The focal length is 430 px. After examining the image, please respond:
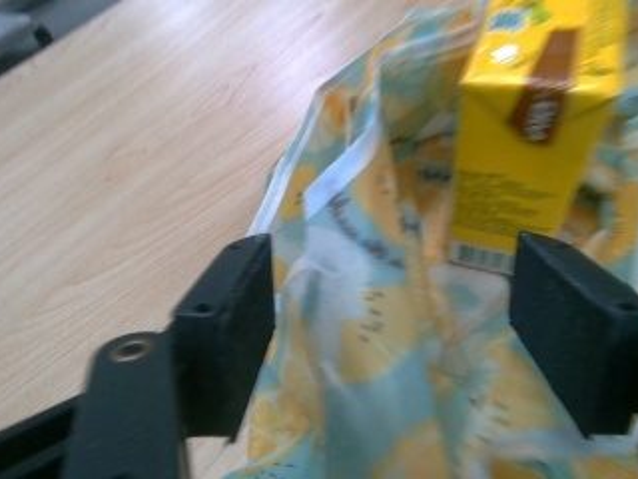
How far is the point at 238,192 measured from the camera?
0.849 feet

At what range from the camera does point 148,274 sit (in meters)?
0.24

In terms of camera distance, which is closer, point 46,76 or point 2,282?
point 2,282

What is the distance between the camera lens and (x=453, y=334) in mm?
184

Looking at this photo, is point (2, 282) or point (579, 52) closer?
point (579, 52)

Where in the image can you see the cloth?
(375, 398)

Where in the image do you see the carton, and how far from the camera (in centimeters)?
[533,150], 12.7 centimeters

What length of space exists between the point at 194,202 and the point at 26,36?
1.66 m

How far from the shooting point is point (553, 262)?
0.08 m

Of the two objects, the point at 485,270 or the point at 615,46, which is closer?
the point at 615,46

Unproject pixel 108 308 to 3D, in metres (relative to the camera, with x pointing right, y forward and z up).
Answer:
(-0.110, 0.236, -0.036)

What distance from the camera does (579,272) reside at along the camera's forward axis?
7.7cm

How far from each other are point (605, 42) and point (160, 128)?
0.875 ft

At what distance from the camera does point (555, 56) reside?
11.5 cm

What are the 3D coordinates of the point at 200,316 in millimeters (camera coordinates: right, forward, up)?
(-19, 71, -12)

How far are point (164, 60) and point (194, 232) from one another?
0.566ft

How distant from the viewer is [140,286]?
23.9 centimetres

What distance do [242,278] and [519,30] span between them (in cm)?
10.8

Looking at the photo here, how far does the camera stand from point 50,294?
0.25 metres
